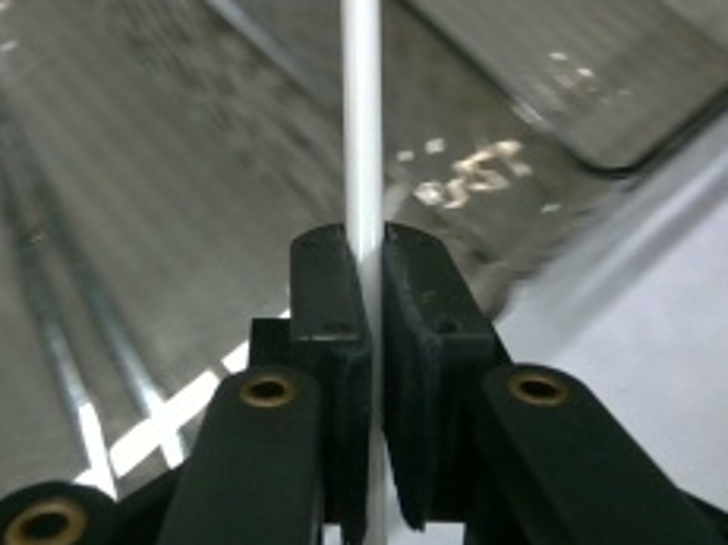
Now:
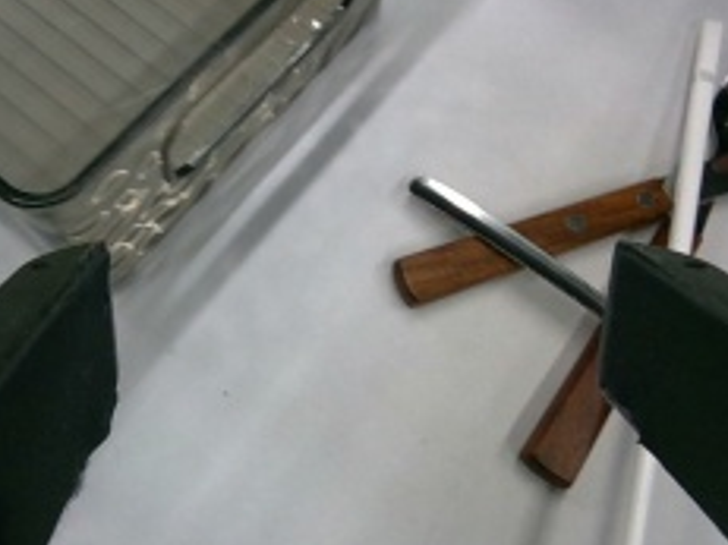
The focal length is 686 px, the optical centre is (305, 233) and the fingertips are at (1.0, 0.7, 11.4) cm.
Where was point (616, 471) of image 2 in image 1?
out of view
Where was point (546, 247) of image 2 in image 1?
out of view
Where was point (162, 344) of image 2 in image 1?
[565, 337]
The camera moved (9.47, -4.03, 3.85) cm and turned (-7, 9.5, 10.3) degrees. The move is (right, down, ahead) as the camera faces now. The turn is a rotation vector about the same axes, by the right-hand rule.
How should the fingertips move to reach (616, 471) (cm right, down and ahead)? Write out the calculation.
In image 1: out of view, so can't triangulate
Depth by eye ~ 20.8 cm
Right of the camera = (x - centre x) * depth / focal length = (616 - 305) * 20.8 / 686 = 9.4 cm
Down from the camera = (y - centre y) * depth / focal length = (471 - 233) * 20.8 / 686 = 7.2 cm
Offset = (right, down, depth) - fingertips = (9.4, 7.2, 20.8) - (1.0, 0.7, 11.4) = (8.4, 6.5, 9.4) cm
Would closing now pinch that exact spot? no
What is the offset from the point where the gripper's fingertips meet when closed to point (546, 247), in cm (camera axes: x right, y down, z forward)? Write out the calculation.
In image 1: out of view, so can't triangulate
Depth by eye ~ 22.0 cm
Right of the camera = (x - centre x) * depth / focal length = (546 - 305) * 22.0 / 686 = 7.7 cm
Down from the camera = (y - centre y) * depth / focal length = (247 - 233) * 22.0 / 686 = 0.4 cm
Offset = (right, down, depth) - fingertips = (7.7, 0.4, 22.0) - (1.0, 0.7, 11.4) = (6.7, -0.3, 10.6) cm
Would closing now pinch that exact spot? no
